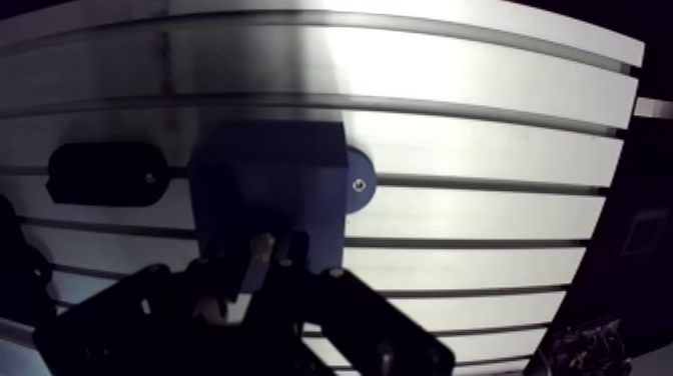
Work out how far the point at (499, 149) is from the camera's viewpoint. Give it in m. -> ~0.238 m.
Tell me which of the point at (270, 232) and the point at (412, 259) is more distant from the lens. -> The point at (412, 259).
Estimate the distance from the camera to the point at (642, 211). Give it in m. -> ~1.410 m.
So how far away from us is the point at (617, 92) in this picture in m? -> ~0.215 m.
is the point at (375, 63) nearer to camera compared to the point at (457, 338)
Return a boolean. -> True
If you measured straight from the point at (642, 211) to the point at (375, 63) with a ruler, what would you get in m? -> ~1.906 m.
